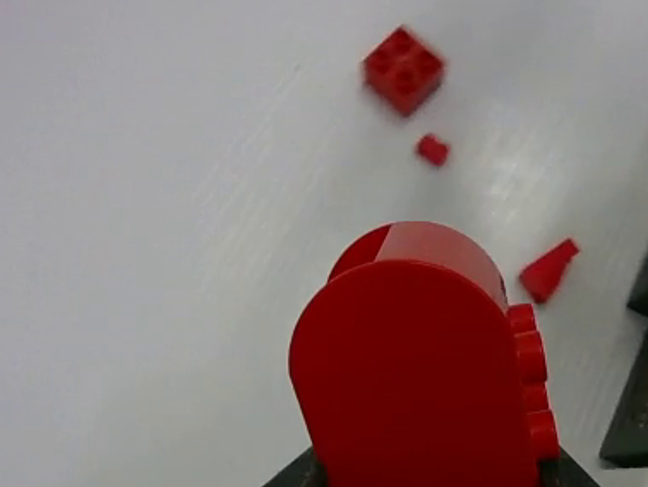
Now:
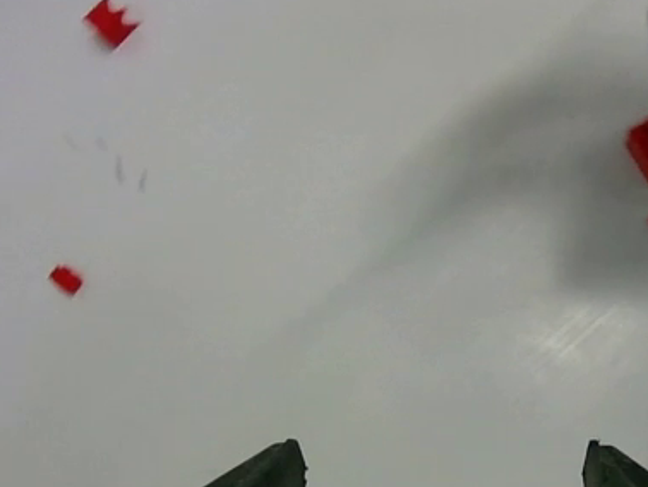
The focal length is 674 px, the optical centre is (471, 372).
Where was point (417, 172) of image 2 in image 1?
[149, 167]
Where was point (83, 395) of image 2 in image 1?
out of view
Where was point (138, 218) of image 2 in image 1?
out of view
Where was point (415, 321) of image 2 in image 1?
[201, 327]
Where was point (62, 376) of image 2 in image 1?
out of view
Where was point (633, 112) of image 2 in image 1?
[363, 49]
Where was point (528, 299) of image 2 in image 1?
[318, 266]
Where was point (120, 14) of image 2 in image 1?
out of view
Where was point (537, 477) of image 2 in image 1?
hidden
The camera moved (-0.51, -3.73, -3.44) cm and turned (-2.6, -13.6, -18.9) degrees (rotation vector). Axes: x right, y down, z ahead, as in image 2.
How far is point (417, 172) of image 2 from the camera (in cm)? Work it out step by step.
In image 1: (149, 167)
Lens distortion: small
Without the rotation = (149, 167) rotated by (2.6, 13.6, 18.9) degrees = (404, 85)
Disparity in y = 85 − 172 = -87 px
Pixels from centre = 85 − 372 = -287 px
Depth = (focal length × move down − pixels from centre × move ahead) ÷ disparity = (674 × (-3.73) − (-287) × (-3.44)) ÷ (-87) = (-2514.02 − 987.28) ÷ (-87) = -3501.3 ÷ (-87) = 40.2 cm
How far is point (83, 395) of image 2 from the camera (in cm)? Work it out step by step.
In image 1: out of view, so can't triangulate
Estimated depth ≈ 40.0 cm
